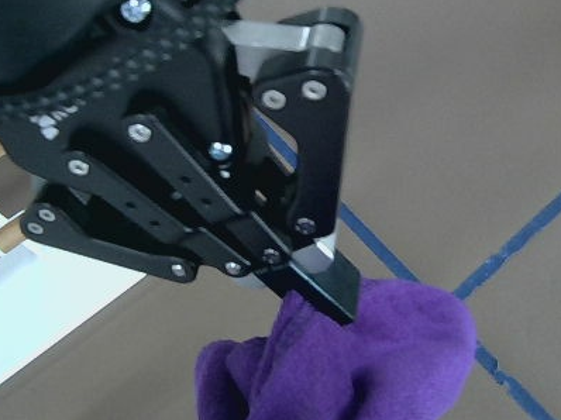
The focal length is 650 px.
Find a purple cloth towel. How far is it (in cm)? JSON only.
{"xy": [327, 405], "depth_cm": 19.1}
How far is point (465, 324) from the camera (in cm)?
19.7
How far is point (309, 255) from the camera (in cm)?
18.8
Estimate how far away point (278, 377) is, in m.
0.193
